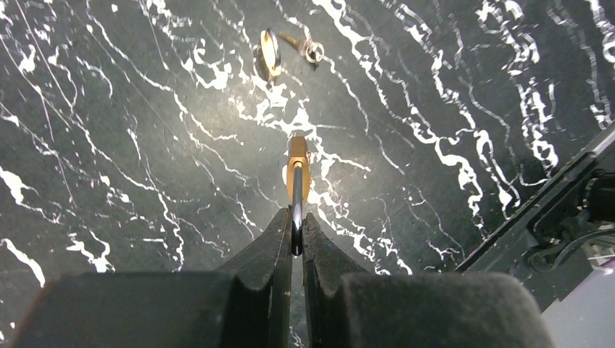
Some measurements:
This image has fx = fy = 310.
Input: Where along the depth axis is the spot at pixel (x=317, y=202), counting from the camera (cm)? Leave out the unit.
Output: 31.4
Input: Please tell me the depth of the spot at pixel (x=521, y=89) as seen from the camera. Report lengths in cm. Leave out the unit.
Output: 35.8
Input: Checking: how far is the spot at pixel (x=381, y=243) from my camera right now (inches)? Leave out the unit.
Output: 13.1
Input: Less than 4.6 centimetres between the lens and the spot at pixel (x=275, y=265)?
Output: No
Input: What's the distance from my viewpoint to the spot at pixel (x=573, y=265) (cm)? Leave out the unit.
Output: 39.2
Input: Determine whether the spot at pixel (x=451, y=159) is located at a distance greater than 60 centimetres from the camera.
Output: No
